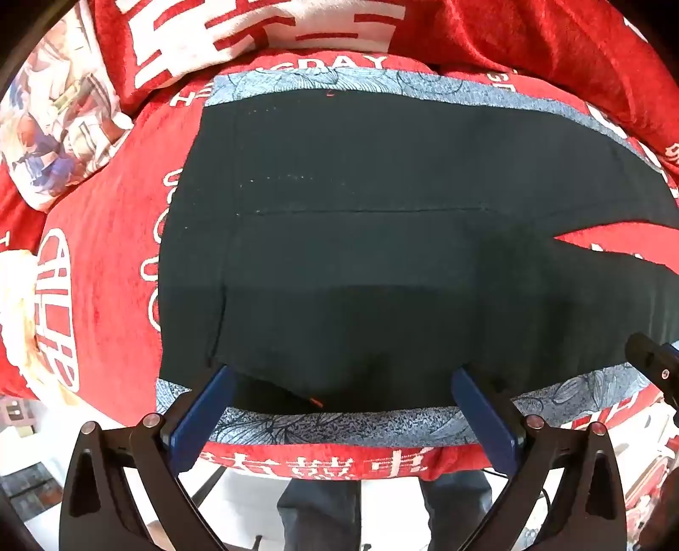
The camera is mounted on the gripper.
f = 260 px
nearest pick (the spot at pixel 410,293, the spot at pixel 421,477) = spot at pixel 410,293
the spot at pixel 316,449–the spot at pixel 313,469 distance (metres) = 0.030
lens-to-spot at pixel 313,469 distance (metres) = 0.170
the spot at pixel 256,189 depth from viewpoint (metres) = 0.151
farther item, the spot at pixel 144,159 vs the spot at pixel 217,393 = spot at pixel 144,159
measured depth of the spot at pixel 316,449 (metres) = 0.161
